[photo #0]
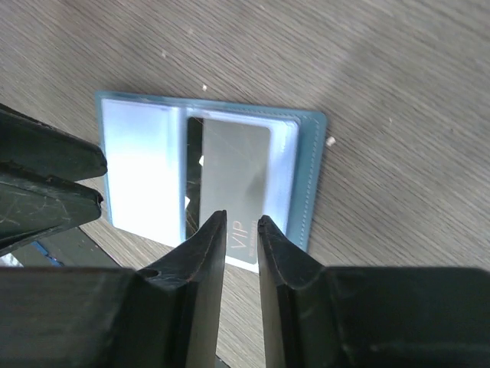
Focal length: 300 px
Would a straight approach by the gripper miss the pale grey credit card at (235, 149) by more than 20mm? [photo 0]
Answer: no
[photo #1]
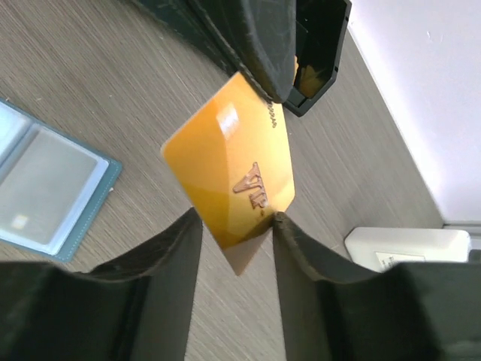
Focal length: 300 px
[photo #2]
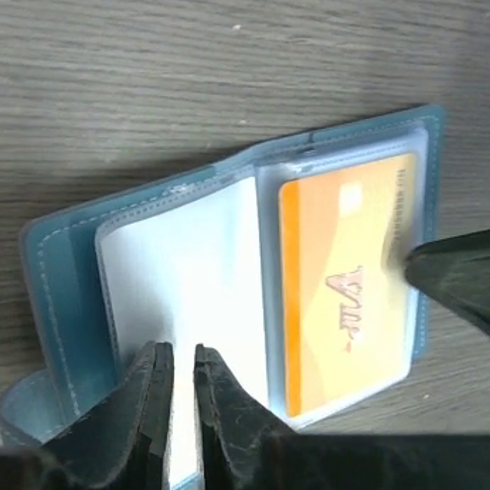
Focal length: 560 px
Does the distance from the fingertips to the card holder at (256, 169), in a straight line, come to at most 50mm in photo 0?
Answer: yes
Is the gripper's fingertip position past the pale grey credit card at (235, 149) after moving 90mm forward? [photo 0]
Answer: yes
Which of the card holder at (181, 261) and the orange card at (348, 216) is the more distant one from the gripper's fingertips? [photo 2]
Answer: orange card
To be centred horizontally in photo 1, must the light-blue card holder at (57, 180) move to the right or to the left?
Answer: right
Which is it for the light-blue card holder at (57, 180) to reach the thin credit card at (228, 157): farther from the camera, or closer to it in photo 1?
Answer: closer
